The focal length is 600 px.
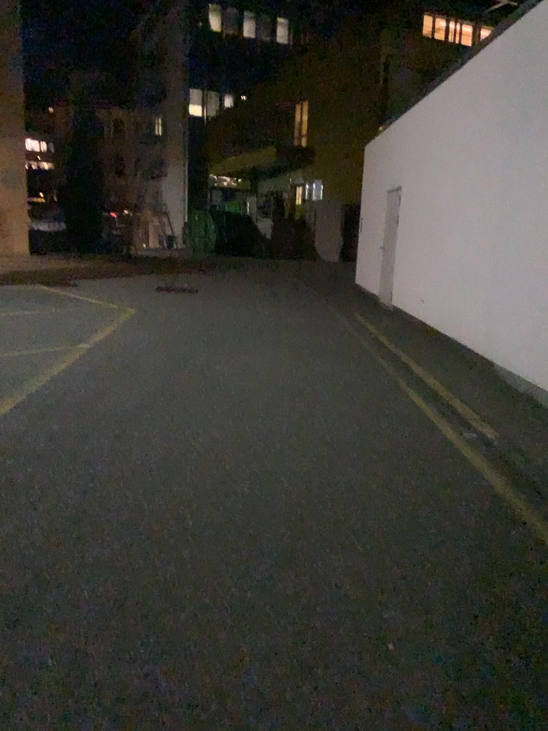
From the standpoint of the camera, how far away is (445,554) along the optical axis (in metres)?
2.80

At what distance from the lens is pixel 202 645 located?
2.09m

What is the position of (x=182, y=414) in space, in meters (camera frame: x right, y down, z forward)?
(-0.68, 0.43, 4.58)

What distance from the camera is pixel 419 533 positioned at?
117 inches

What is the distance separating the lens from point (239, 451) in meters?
3.91

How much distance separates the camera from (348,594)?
2430mm

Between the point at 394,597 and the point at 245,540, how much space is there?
0.72 metres

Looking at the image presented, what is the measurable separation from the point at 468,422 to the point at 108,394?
113 inches

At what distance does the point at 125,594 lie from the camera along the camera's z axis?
7.69 feet

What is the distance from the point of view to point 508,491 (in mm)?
3582

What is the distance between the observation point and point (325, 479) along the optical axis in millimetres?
3537

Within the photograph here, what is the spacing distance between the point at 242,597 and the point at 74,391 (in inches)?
120

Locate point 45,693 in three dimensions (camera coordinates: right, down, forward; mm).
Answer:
(-682, 1009, 1814)

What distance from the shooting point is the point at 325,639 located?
84.6 inches

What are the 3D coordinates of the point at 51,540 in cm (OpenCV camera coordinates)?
(-99, 81, 270)

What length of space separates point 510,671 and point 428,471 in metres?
1.77

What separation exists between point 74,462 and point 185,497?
80 centimetres

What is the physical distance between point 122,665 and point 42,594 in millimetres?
530
